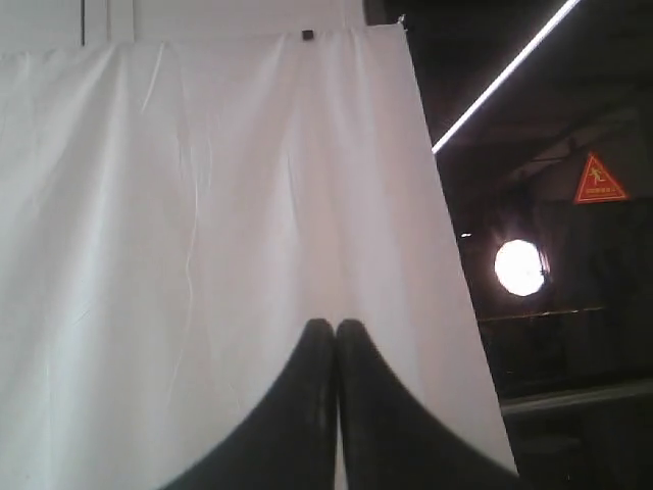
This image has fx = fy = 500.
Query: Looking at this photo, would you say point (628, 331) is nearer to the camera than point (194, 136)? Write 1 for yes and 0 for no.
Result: 0
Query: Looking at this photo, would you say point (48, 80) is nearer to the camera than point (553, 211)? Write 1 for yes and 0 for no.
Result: 1
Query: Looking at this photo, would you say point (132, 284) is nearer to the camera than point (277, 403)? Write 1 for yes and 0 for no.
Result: 0
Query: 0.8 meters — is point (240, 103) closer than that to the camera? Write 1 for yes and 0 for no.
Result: 1
